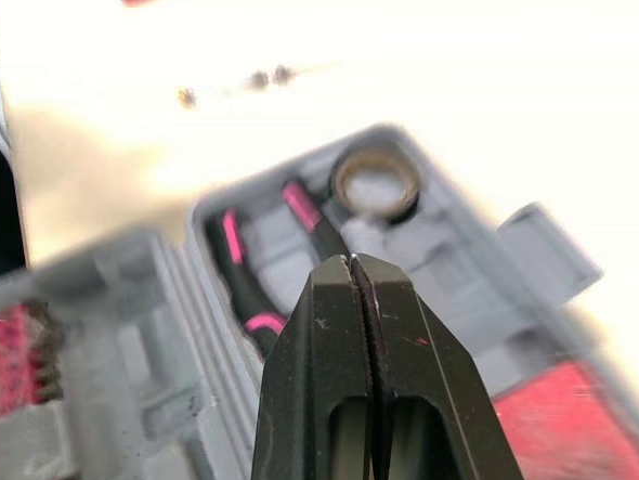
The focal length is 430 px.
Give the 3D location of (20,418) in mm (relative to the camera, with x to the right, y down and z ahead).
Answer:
(-116, 69, 161)

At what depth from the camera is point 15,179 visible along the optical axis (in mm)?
255

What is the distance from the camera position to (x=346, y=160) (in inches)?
8.34

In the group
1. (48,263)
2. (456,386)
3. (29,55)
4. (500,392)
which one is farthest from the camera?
(29,55)

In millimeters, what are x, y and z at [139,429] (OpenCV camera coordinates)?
(-72, 76, 166)

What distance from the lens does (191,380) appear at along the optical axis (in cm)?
17.2

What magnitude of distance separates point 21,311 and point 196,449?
10.4cm

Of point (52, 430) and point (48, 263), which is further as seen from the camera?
point (48, 263)

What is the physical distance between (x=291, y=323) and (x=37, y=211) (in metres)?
0.228

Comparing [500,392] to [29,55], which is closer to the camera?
[500,392]

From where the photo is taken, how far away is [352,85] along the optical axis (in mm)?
257

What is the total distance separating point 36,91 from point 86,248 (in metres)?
0.174

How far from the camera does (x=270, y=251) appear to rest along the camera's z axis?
199 mm

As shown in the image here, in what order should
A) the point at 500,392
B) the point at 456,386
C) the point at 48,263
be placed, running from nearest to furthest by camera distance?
1. the point at 456,386
2. the point at 500,392
3. the point at 48,263

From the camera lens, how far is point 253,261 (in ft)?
0.648

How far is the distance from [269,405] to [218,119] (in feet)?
0.734

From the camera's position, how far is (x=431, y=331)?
6.9 centimetres

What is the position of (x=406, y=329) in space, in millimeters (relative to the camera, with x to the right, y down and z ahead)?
(14, 14, 68)

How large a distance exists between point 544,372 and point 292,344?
0.417 feet

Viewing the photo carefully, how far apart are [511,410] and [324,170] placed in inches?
5.15

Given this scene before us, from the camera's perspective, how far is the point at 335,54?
0.273 metres

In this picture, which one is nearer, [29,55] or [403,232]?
[403,232]

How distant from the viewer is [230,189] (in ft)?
0.669
